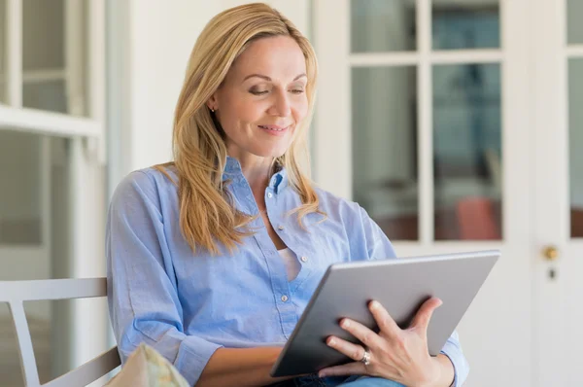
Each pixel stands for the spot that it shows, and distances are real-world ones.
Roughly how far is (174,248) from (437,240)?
2019 mm

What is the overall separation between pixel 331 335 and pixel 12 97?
1.32m

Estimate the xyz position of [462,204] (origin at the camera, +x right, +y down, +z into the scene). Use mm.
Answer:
(698, 45, 3416)

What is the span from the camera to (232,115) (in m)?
1.73

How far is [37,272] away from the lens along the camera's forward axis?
2.45 meters

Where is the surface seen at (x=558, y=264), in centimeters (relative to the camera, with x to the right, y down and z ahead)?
(104, 28, 328)

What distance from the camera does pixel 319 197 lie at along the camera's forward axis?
187cm

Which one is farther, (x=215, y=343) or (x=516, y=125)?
(x=516, y=125)

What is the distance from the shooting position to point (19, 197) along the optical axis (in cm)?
232

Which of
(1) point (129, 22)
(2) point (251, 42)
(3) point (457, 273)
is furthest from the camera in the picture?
(1) point (129, 22)

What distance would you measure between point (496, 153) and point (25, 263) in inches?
74.9

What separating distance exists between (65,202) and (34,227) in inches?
7.4

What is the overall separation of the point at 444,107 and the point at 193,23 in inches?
41.8

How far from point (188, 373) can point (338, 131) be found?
2.12 meters

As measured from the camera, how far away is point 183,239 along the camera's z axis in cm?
158

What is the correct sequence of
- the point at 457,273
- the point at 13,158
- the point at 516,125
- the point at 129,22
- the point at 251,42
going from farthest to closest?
1. the point at 516,125
2. the point at 129,22
3. the point at 13,158
4. the point at 251,42
5. the point at 457,273

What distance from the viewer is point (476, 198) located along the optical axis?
341cm

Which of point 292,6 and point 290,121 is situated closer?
point 290,121

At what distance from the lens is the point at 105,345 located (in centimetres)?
274

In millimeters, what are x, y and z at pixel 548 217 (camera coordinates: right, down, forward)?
(1011, 94, 3301)

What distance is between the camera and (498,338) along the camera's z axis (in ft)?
10.9

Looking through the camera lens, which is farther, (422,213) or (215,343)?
(422,213)

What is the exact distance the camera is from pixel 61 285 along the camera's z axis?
56.7 inches
